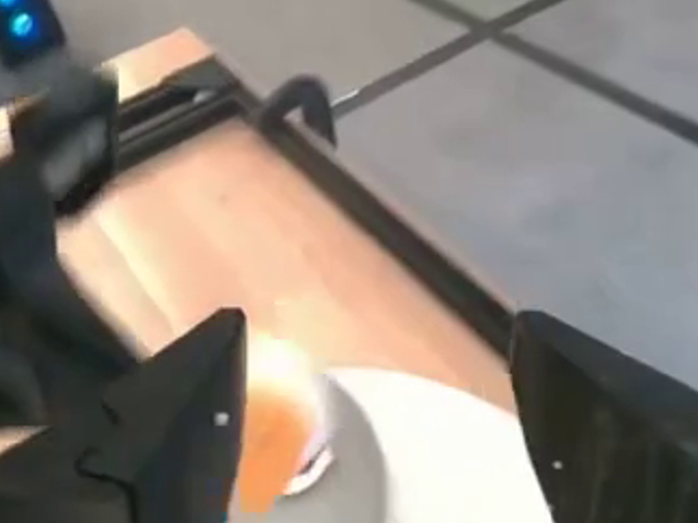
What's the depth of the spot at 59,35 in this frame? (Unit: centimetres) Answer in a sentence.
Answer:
The spot at 59,35 lies at roughly 235.6 cm from the camera.
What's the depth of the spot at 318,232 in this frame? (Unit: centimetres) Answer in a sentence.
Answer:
The spot at 318,232 lies at roughly 53.4 cm from the camera.
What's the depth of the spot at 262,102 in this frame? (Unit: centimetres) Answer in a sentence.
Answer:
The spot at 262,102 lies at roughly 61.3 cm from the camera.
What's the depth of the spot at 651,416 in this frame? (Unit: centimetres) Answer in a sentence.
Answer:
The spot at 651,416 lies at roughly 7.3 cm from the camera.
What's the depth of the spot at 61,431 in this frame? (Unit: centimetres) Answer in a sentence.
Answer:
The spot at 61,431 lies at roughly 6.9 cm from the camera.
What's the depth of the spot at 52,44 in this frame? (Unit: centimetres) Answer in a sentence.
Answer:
The spot at 52,44 lies at roughly 234.9 cm from the camera.
